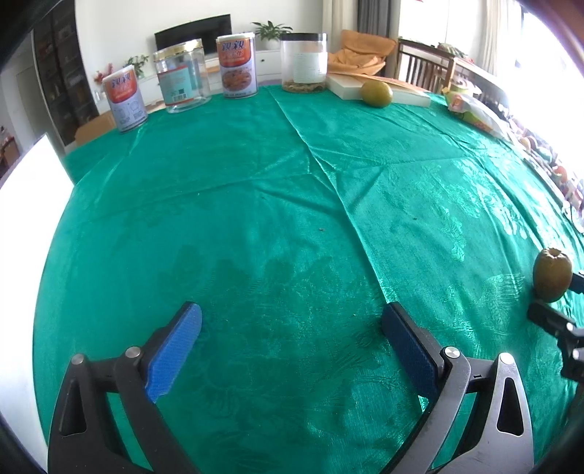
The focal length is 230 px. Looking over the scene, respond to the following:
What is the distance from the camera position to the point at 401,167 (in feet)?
0.629

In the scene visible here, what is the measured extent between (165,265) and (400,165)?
0.220 m

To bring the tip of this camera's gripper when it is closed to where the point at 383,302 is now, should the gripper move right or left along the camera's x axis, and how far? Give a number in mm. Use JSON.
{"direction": "right", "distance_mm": 53}

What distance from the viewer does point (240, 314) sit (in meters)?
0.114

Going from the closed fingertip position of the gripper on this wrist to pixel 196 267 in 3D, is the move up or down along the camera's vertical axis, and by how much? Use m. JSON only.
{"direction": "up", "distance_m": 0.019}

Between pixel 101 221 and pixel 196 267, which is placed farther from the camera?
pixel 101 221

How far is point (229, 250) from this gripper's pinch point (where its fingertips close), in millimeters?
48

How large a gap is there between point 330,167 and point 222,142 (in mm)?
122

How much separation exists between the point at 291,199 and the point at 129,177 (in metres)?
0.189

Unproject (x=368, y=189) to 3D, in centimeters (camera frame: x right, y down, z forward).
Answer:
(6.4, -4.2, 17.1)

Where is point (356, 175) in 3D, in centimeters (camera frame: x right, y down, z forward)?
(5.8, -5.6, 18.2)

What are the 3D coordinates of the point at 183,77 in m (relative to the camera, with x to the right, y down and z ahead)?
(-0.173, -0.268, 0.267)

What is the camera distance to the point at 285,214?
155 millimetres

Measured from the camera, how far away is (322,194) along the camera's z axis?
16.7cm

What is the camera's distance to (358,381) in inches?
3.57

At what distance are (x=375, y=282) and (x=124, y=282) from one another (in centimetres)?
16.3

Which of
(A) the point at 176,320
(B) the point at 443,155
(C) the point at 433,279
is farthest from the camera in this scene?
(B) the point at 443,155

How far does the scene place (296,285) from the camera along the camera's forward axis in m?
0.124

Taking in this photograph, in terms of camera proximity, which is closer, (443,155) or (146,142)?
(443,155)

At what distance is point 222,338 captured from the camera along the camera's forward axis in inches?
4.16

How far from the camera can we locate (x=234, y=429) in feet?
0.252

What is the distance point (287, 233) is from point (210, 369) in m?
0.093

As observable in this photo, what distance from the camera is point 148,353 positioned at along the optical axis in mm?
66

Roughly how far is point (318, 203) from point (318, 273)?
57mm

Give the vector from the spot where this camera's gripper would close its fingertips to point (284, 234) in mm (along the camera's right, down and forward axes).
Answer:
(-2, -39, 14)

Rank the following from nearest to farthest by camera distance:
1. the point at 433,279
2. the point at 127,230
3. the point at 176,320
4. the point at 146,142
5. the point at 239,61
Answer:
the point at 176,320 → the point at 433,279 → the point at 127,230 → the point at 146,142 → the point at 239,61

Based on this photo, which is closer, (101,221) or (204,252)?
(204,252)
